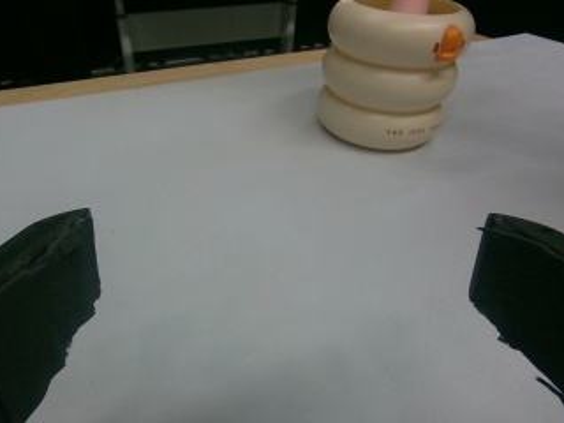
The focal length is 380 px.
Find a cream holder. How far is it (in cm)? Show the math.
Position in the image: (395, 50)
Endpoints: (323, 64), (456, 80)
Span in pixels = √((456 - 323)² + (80 - 64)²) = 134 px
Actual span ≈ 9.7 cm
Distance = focal length · actual span / span in pixels = 380 · 9.7 / 134 = 27.5 cm
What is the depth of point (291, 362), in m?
0.168
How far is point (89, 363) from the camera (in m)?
0.164
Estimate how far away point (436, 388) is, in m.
0.160
